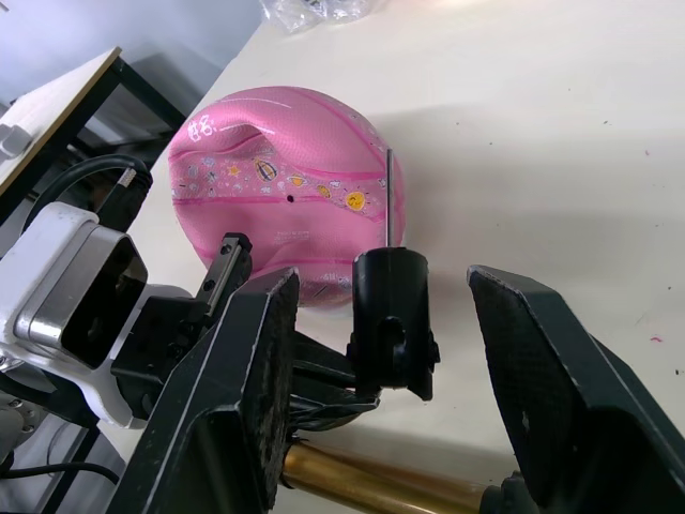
Measure how far the surface at (441, 474) and the surface at (626, 330) are from each other. No need to be exact.
~121 mm
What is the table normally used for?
Working on or placing things on
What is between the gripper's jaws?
A black fitting with a thin metal needle
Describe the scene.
A dented, partly deflated pink ball with a band of small colourful pictures sits on a pale tabletop. In front of it are two black gripper jaws, with a black fitting, a thin upright metal needle and a gold-coloured cylinder between them. A white and silver device with black cables is on the left, and another table is in the background.
